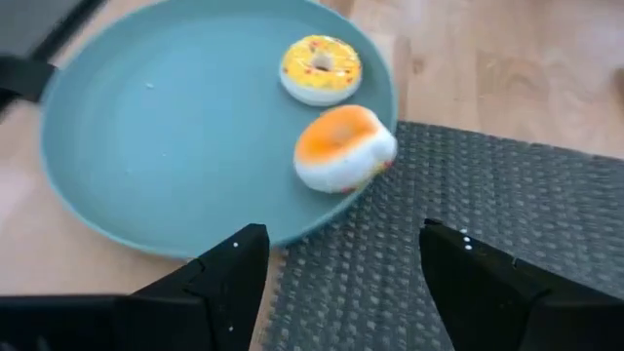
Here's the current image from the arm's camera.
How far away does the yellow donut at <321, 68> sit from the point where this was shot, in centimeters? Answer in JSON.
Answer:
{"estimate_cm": 18.5}
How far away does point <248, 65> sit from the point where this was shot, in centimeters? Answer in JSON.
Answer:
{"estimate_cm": 20.2}
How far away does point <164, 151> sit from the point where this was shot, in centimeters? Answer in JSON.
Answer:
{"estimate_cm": 17.0}
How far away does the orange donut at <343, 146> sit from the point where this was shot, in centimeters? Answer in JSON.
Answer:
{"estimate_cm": 15.0}
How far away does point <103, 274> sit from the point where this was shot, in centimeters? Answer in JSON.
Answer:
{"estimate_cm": 14.1}
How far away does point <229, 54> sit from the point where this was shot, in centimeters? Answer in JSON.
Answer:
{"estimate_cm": 20.6}
